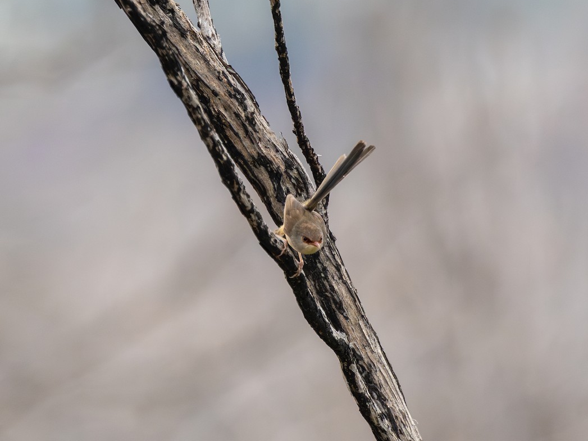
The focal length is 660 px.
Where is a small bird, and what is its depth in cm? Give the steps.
Position in the image: (304, 214)
Edges: (280, 255), (361, 140)
Span in the image = sqrt((361 - 280)^2 + (255 - 140)^2) = 141 px
Actual span ≈ 8.5 cm
Depth = focal length * actual span / span in the image = 660 * 8.5 / 141 = 39.8 cm
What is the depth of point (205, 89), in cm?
41.5
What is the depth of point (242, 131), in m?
0.420
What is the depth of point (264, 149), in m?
0.423
